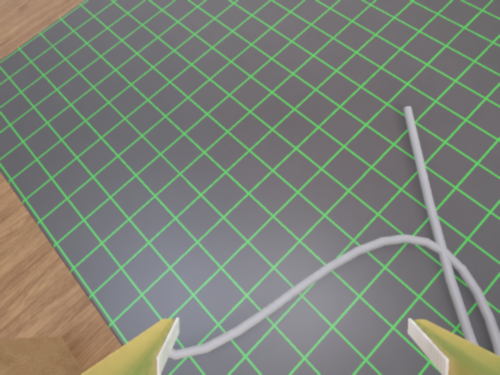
point (x=26, y=50) up/down offset (gripper frame): up 0.16 metres
move to point (x=349, y=152) in tool frame: right 0.06 metres / up 0.05 metres / forward 0.16 metres
gripper lateral delta to point (x=26, y=50): left 0.25 metres
